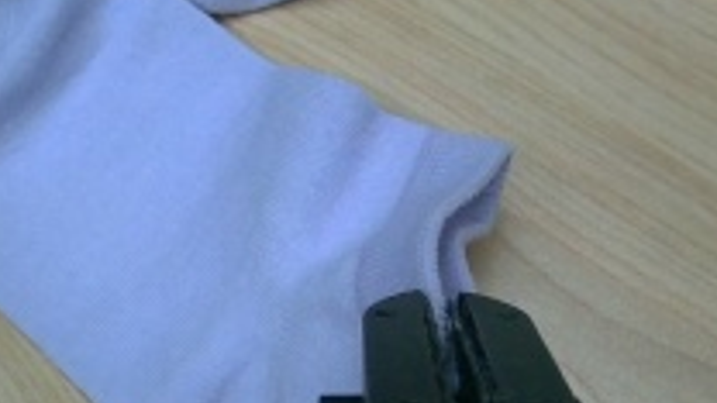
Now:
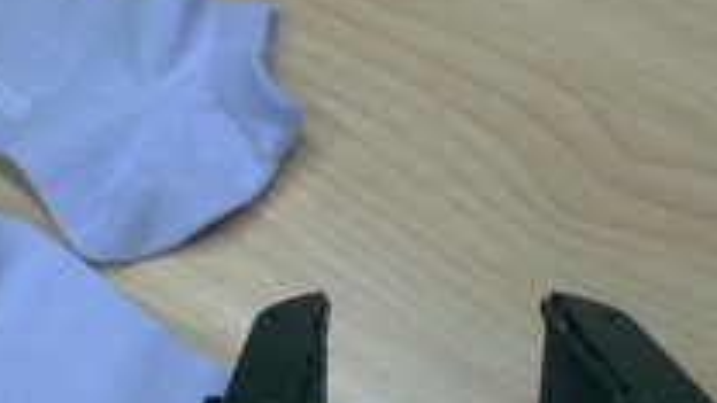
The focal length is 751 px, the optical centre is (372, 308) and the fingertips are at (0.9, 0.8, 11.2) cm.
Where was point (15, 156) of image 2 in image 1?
out of view
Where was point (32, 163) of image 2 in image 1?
out of view
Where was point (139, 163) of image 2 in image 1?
out of view
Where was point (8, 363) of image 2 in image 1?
[117, 106]
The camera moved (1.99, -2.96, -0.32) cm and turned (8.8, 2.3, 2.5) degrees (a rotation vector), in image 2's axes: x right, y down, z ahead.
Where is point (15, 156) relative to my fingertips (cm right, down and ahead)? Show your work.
Match in image 1: out of view, so can't triangulate
Depth ≈ 20.2 cm
Right of the camera = (x - centre x) × depth / focal length = (15 - 372) × 20.2 / 751 = -9.6 cm
Down from the camera = (y - centre y) × depth / focal length = (156 - 308) × 20.2 / 751 = -4.1 cm
From the fingertips = (right, down, depth) - fingertips = (-9.6, -4.1, 20.2) - (0.9, 0.8, 11.2) = (-10.5, -4.9, 9.0) cm
Between the fingers? no
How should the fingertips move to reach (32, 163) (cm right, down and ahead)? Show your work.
Match in image 1: out of view, so can't triangulate
Depth ≈ 19.8 cm
Right of the camera = (x - centre x) × depth / focal length = (32 - 372) × 19.8 / 751 = -9.0 cm
Down from the camera = (y - centre y) × depth / focal length = (163 - 308) × 19.8 / 751 = -3.8 cm
From the fingertips = (right, down, depth) - fingertips = (-9.0, -3.8, 19.8) - (0.9, 0.8, 11.2) = (-9.9, -4.6, 8.6) cm
Between the fingers? no
